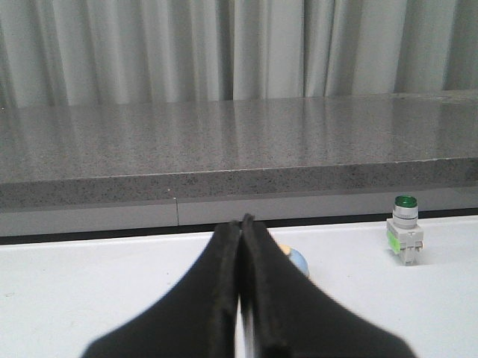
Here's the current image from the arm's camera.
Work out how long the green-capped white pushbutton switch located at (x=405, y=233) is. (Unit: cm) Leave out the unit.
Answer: 8.5
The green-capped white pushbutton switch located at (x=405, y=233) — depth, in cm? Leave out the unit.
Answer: 43.4
